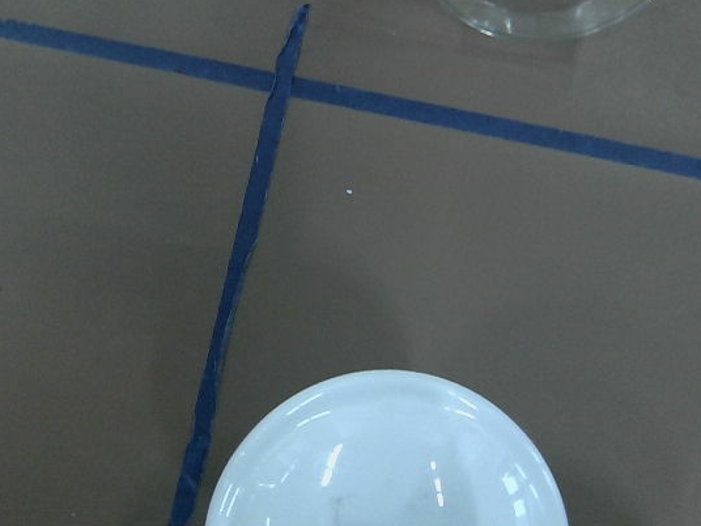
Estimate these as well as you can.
Q1. Distance of the point at (446,315) from the lens in centimeters? Leave out the unit.
A1. 26.6

Q2. From where this photo was taken, how far away is the point at (181,359) in centimeters? Leave out the unit.
A2. 26.4

Q3. What is the true 3D distance from the point at (152,326) to the point at (351,115) in centimeters? Leave out the unit.
A3. 12.9

